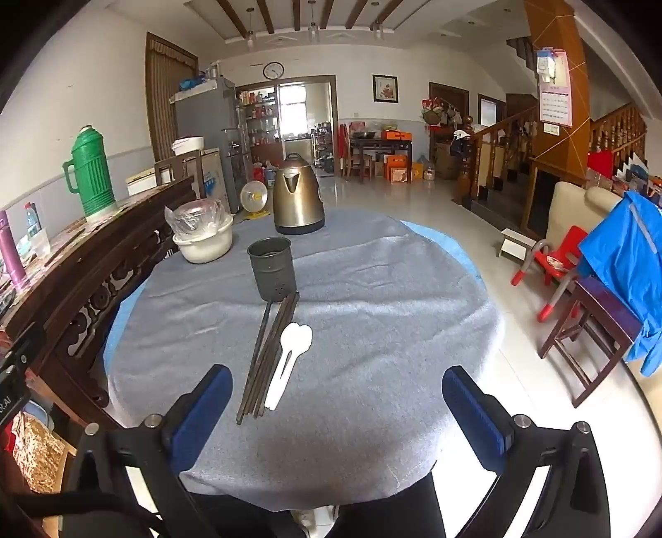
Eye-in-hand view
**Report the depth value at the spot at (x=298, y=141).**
about 4.30 m

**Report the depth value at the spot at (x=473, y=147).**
about 2.40 m

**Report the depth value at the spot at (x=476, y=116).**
about 3.75 m

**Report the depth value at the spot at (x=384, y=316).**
about 0.43 m

